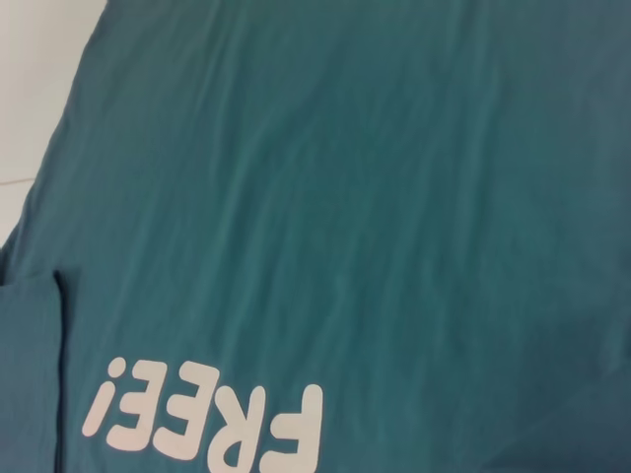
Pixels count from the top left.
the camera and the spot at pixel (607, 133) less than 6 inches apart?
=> no
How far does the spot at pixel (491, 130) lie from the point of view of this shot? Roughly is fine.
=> 13 inches
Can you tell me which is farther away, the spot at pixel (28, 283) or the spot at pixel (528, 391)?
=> the spot at pixel (28, 283)
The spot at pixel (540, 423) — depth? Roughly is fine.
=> 10 inches
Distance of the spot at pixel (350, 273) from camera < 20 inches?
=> yes
